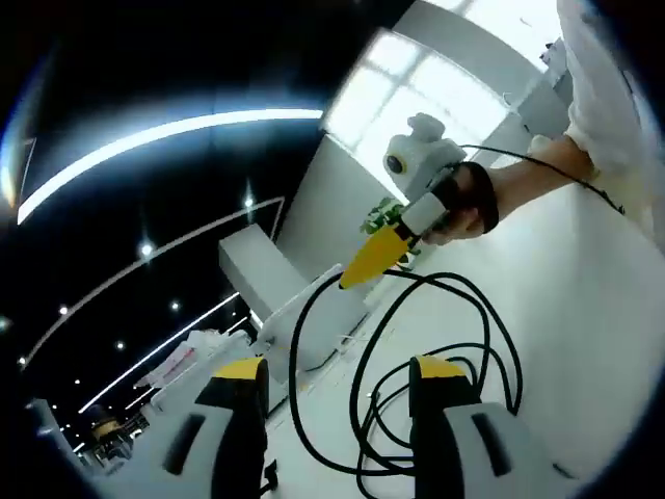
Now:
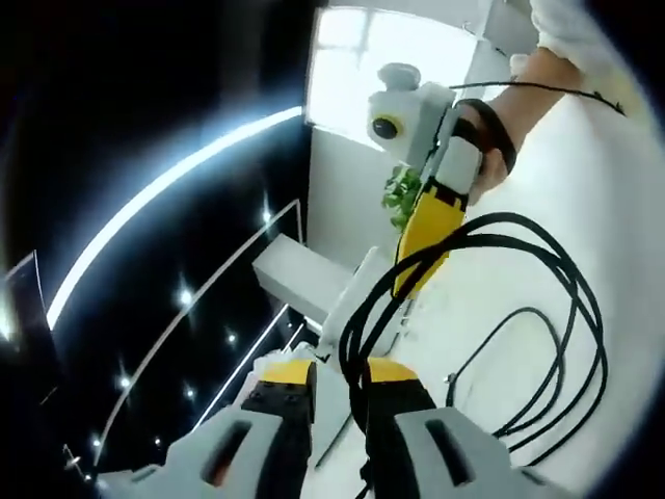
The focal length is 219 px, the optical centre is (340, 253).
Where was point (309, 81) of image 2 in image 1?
[340, 91]
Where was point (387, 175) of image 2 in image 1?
[375, 203]
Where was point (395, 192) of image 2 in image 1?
[376, 221]
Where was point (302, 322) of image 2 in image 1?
[247, 315]
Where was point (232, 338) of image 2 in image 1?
[176, 306]
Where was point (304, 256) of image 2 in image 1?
[270, 252]
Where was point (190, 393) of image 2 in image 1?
[120, 346]
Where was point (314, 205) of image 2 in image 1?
[296, 208]
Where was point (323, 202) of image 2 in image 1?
[306, 208]
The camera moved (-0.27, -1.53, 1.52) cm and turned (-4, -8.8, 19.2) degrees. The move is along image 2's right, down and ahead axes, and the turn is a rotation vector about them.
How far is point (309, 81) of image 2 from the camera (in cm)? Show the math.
Match in image 1: (340, 91)
Lens distortion: too large to triangulate
Estimated depth ≈ 223.3 cm
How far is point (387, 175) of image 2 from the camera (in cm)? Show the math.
Match in image 1: (375, 203)
Lens distortion: small
With the camera's turn undone = (375, 203) rotated by (4, 8.8, -19.2) degrees = (389, 170)
Parallax in y = 170 - 175 = -5 px, too small to triangulate
Estimated depth ≈ 281.6 cm
